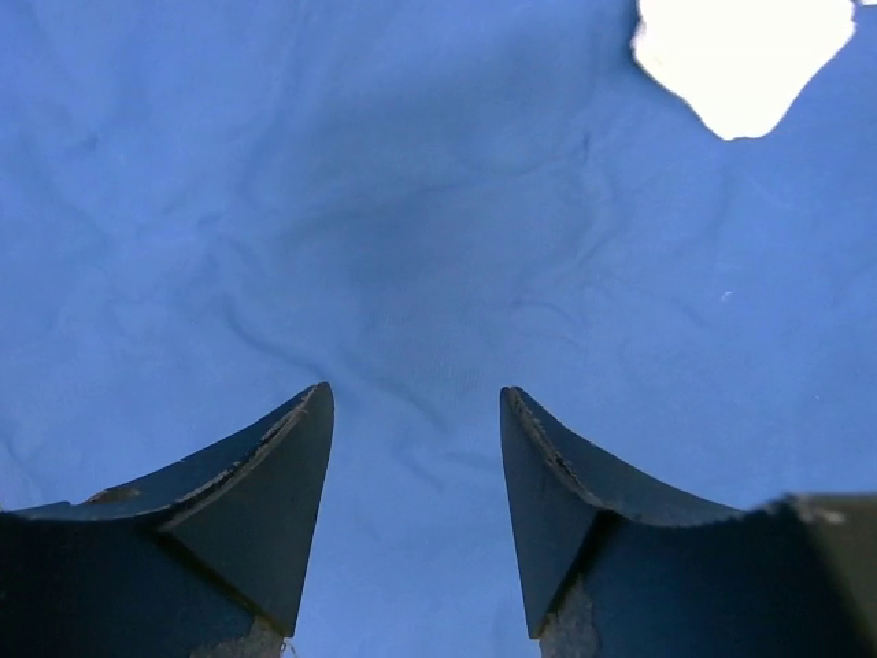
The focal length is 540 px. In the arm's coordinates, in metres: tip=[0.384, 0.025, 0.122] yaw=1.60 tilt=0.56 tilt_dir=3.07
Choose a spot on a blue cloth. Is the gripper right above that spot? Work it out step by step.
Blue cloth: at (428, 204)
Going straight down, the gripper lands at: (414, 299)
Offset right in the picture: about 0.006 m
Offset up in the picture: about 0.042 m
Picture right, in the arm's axes = (cos(yaw), sin(yaw)) = (cos(1.60), sin(1.60)) = (-0.029, 1.000)
Picture up, in the arm's axes = (-sin(yaw), cos(yaw)) = (-1.000, -0.029)
Move = offset right * picture right + offset up * picture up = 0.006 * (-0.029, 1.000) + 0.042 * (-1.000, -0.029) = (-0.042, 0.005) m
New position = tip + move = (0.384, 0.025) + (-0.042, 0.005) = (0.342, 0.030) m
Length of the move = sqrt((-0.042)^2 + 0.005^2) = 0.042 m
Lined up (within 0.02 m)? 0.042 >= 0.02, so no
